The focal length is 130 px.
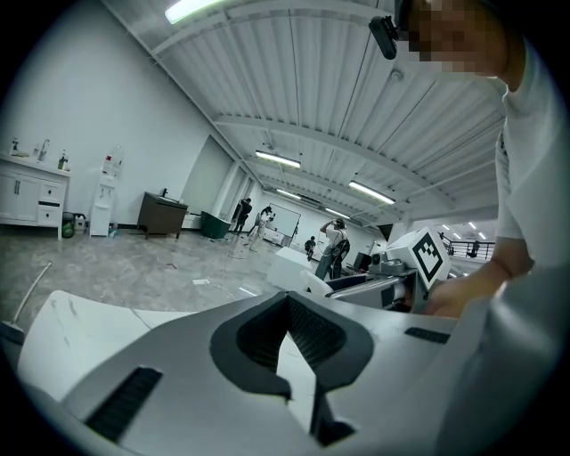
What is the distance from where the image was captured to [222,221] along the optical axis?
3719mm

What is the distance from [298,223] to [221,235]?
269.1 cm

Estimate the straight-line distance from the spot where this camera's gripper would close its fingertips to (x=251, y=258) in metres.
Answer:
3.62

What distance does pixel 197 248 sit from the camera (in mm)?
2571

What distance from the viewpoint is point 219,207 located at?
4.39 m

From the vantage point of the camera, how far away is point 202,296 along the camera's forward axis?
4.455 ft

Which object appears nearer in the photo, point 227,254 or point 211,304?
point 211,304

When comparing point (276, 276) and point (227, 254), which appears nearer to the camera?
point (276, 276)

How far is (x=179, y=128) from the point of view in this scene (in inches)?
76.61

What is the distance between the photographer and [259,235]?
14.203 feet

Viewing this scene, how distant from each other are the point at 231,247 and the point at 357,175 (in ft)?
13.04

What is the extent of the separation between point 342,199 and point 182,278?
4.89m

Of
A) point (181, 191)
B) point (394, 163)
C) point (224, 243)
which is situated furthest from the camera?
point (224, 243)

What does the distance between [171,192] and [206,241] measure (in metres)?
1.49

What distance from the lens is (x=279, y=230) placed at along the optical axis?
183.34 inches

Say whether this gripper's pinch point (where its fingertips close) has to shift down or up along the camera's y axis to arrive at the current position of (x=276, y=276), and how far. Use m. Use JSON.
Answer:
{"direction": "down", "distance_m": 0.933}

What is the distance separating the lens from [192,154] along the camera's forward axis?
2592mm

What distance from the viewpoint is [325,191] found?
4553 mm

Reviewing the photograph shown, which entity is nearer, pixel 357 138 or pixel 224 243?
pixel 357 138

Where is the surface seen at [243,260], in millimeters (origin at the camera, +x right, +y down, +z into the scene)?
(-1022, 808, 3138)

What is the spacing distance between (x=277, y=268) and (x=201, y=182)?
317.0 cm

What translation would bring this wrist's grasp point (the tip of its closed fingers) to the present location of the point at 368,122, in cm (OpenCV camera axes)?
(121.6, -161.1, 138.7)

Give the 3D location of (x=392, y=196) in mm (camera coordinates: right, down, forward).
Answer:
(2976, -868, 3120)

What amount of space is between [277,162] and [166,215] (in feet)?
11.19

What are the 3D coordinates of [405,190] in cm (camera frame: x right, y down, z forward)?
(290.6, -90.5, 254.8)

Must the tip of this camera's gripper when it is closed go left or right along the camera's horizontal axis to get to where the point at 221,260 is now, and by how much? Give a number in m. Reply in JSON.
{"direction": "left", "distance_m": 1.341}

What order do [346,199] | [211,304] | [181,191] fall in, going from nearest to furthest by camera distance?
[211,304]
[181,191]
[346,199]
